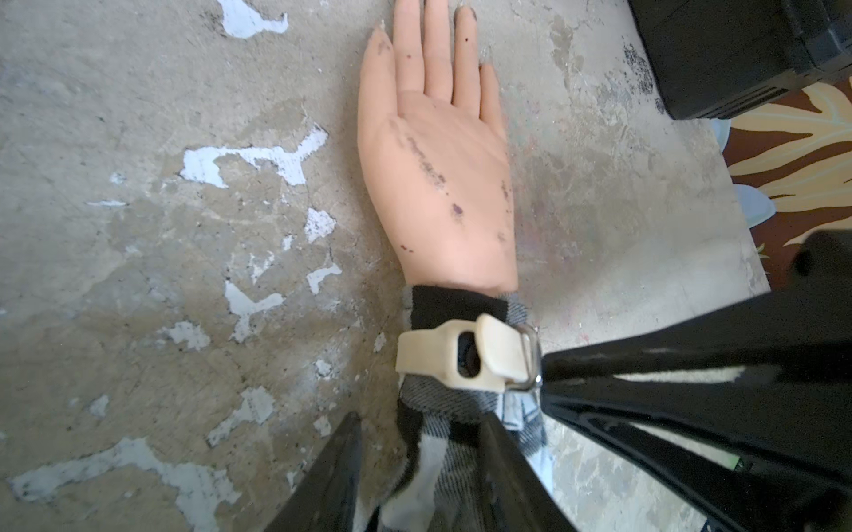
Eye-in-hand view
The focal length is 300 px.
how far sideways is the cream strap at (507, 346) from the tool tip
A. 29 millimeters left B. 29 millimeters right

B

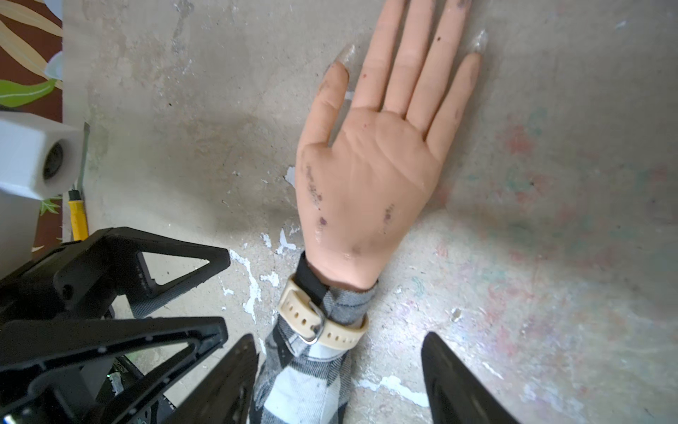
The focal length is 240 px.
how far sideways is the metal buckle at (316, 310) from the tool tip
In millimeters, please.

13 millimeters left.

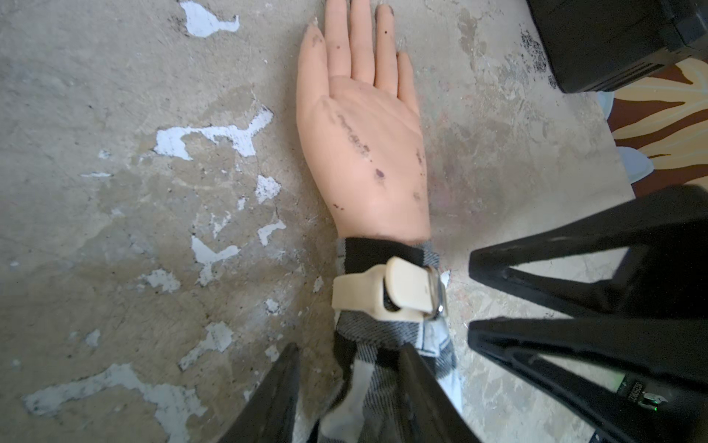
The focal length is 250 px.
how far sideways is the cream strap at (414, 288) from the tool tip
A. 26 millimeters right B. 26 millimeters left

A

